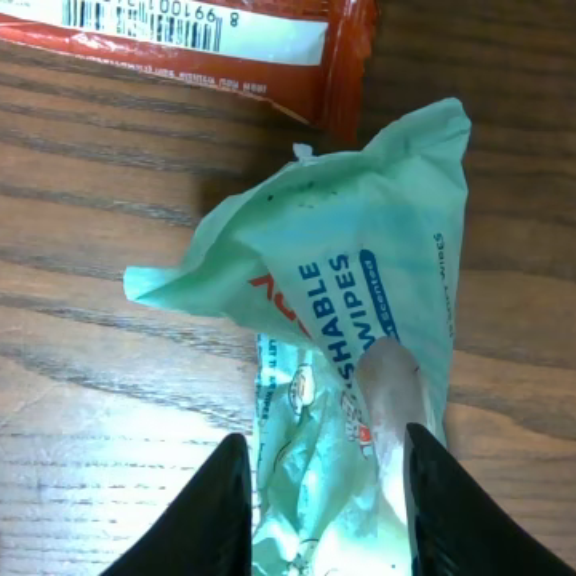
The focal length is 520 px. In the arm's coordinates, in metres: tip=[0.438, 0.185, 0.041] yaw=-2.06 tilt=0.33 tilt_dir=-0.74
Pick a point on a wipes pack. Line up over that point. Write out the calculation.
Wipes pack: at (324, 256)
Where the gripper would land: (307, 446)
Offset right in the image ~ 0.003 m
Offset up in the image ~ 0.039 m
Image right, in the arm's axes = (cos(yaw), sin(yaw)) = (cos(-2.06), sin(-2.06)) = (-0.470, -0.883)
Image up, in the arm's axes = (-sin(yaw), cos(yaw)) = (0.883, -0.470)
Move = offset right * image right + offset up * image up = 0.003 * (-0.470, -0.883) + 0.039 * (0.883, -0.470) = (0.033, -0.021) m
New position = tip + move = (0.438, 0.185) + (0.033, -0.021) = (0.471, 0.164) m
Length of the move = sqrt(0.033**2 + (-0.021)**2) = 0.039 m
Lined up to begin with (within 0.02 m)? 0.039 >= 0.02, so no
